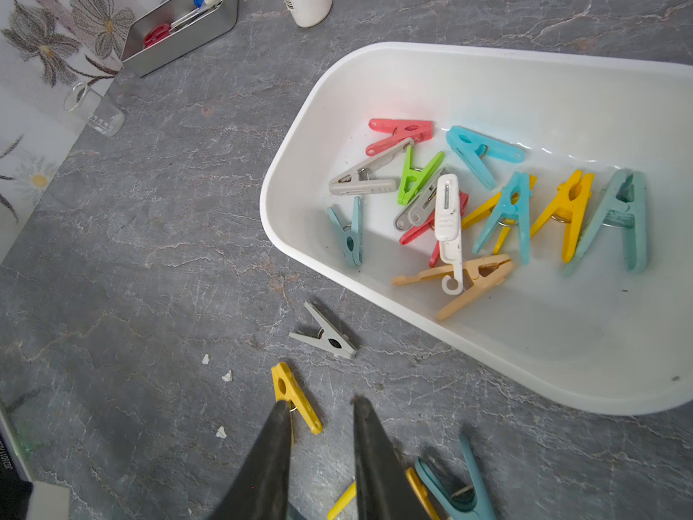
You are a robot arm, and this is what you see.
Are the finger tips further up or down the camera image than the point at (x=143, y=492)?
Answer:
Up.
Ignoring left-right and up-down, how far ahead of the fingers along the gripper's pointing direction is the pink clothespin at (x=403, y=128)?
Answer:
Around 201 mm.
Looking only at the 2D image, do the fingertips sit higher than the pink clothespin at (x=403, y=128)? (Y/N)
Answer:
N.
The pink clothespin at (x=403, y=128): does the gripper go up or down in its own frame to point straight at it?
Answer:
Up.
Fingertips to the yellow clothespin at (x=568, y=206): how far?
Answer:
Around 198 mm.
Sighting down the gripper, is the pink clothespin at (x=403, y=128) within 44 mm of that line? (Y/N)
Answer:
N.
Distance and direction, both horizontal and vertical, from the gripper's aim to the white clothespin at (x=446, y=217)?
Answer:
Right 86 mm and up 19 mm.
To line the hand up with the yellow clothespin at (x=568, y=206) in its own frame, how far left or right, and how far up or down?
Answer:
Right 158 mm and up 29 mm.
